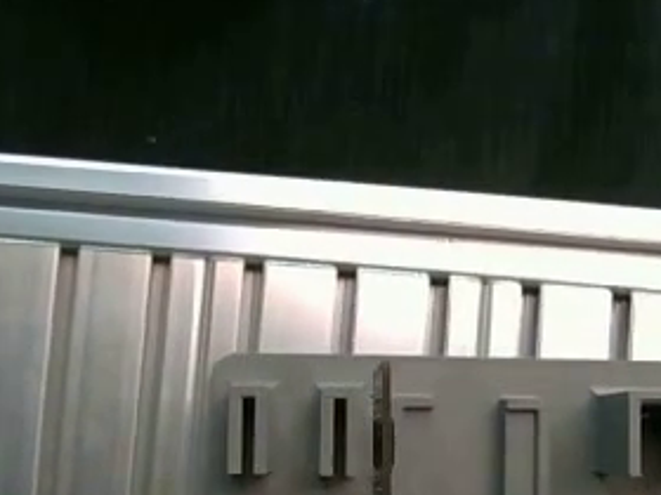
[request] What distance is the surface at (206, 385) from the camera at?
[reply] It's 0.389 m away.
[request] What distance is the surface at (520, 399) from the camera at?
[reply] It's 0.376 m away.
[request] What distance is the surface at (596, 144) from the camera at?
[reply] It's 1.235 m away.
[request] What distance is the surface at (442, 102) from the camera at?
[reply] It's 1.236 m away.
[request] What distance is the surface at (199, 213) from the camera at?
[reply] It's 0.406 m away.
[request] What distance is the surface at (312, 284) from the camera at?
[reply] It's 0.399 m away.
